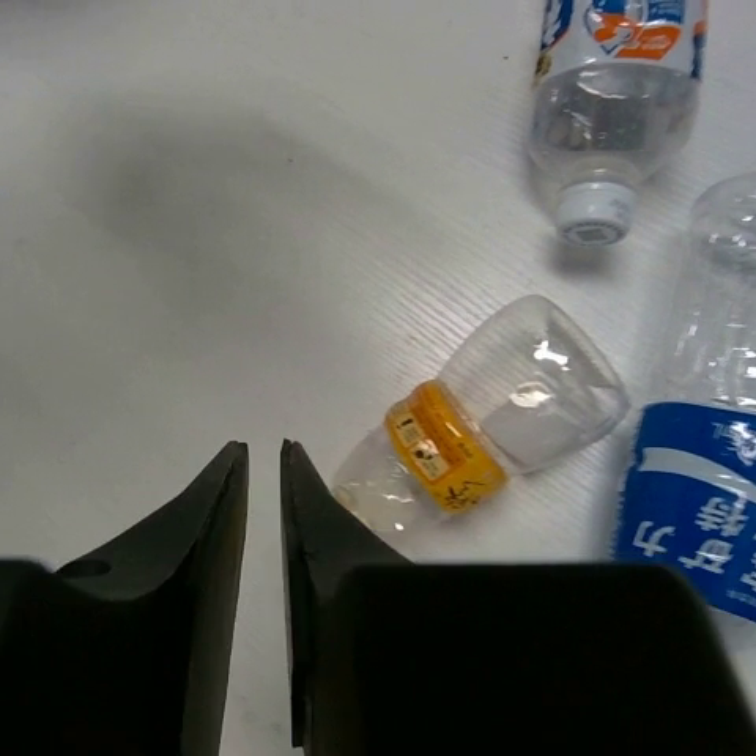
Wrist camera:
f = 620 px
between the orange-label bottle located at (487, 418) and the white-capped bottle located at (615, 95), the one closer to the fingertips is the orange-label bottle.
Since the orange-label bottle located at (487, 418) won't move, the blue-label bottle located at (714, 487) must go to the left in the image to meet it.
Toward the blue-label bottle located at (714, 487), the white-capped bottle located at (615, 95) must move in the image in this vertical direction: down.
